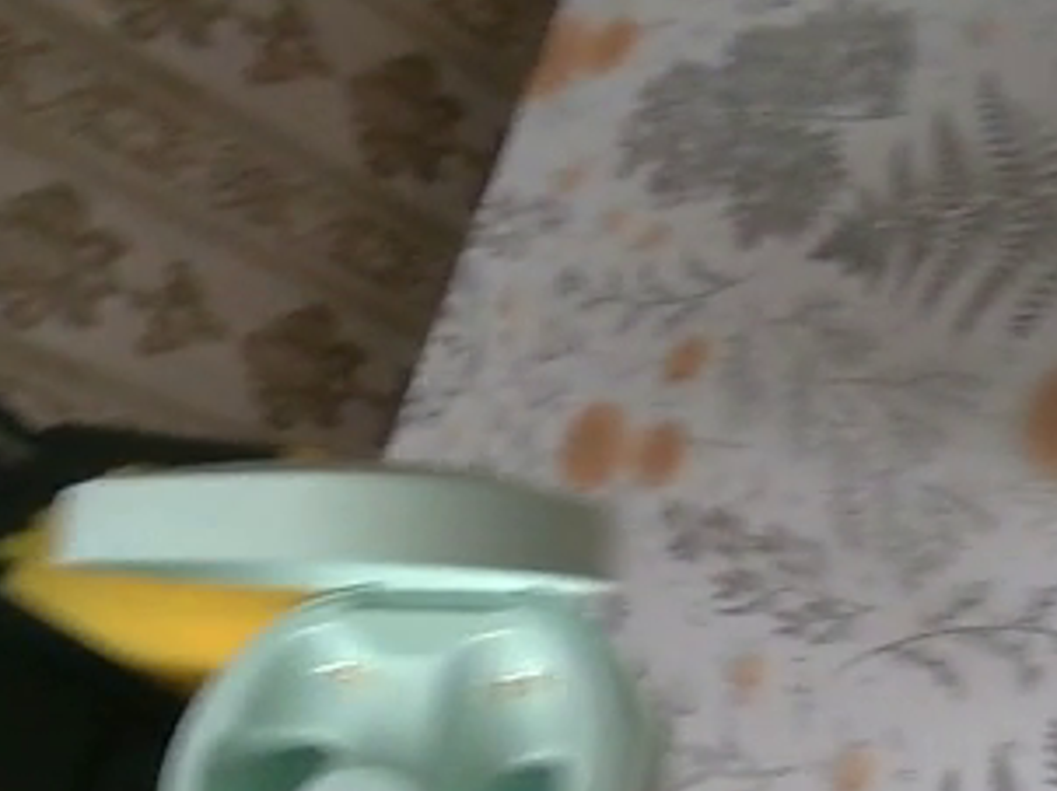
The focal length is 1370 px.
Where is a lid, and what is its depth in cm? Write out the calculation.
Position in the image: (239, 523)
Opposite edges: (53, 521), (610, 534)
Size in pixels = sqrt((610 - 53)^2 + (534 - 521)^2) = 557 px
True size: about 5.4 cm
Distance = focal length * true size / size in pixels = 1370 * 5.4 / 557 = 13.3 cm
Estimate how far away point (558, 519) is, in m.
0.12
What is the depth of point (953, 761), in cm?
41.3
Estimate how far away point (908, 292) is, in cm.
47.4
